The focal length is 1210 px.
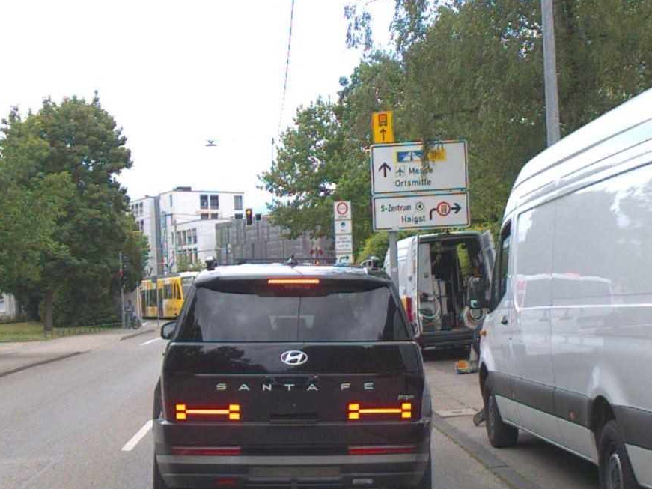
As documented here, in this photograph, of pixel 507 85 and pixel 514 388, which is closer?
pixel 514 388

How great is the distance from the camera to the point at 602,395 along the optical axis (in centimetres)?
779

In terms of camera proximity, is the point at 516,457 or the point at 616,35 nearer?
the point at 516,457

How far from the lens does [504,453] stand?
11363mm

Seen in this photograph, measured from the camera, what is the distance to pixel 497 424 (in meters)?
12.2

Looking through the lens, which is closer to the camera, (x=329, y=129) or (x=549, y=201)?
(x=549, y=201)

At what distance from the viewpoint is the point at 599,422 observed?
314 inches

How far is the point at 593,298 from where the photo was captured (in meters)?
8.12

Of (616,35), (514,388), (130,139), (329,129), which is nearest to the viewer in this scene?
(514,388)

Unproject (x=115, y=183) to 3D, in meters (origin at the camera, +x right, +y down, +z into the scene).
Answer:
(-10.79, -2.97, 62.05)

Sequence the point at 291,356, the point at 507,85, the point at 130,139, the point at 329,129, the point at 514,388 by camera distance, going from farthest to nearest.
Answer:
the point at 329,129 → the point at 130,139 → the point at 507,85 → the point at 514,388 → the point at 291,356

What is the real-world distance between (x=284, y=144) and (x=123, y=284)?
12.3 metres

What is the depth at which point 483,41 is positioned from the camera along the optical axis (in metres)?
22.9

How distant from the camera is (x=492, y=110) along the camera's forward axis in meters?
21.8

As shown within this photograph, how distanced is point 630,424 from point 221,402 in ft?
8.26

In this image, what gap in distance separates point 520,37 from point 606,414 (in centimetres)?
1635

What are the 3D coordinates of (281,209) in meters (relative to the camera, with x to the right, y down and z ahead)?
(-2.52, -1.87, 67.22)

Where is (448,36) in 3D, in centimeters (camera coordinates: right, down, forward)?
(245, -396, 2446)

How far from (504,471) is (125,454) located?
12.1 ft

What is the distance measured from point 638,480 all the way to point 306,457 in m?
2.01

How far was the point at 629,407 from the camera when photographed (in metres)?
7.26

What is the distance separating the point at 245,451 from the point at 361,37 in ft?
62.9

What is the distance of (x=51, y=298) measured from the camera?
62.8 metres
